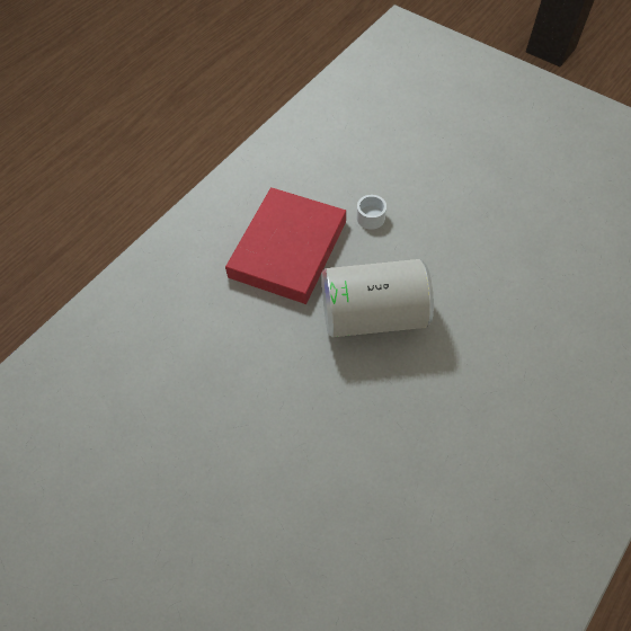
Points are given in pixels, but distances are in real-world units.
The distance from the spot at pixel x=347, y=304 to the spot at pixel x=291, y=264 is 10.9 centimetres.
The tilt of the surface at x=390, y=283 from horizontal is 9°.
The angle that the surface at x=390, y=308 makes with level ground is 50°.
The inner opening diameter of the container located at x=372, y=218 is 2.9 centimetres.
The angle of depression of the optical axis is 60°.
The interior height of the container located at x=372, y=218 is 1.7 centimetres.
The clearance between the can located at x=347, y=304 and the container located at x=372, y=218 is 8.4 centimetres.
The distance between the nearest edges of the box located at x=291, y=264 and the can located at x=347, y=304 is 1.3 centimetres.
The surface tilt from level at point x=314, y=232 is 0°.
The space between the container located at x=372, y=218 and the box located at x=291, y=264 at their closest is 1.3 centimetres.
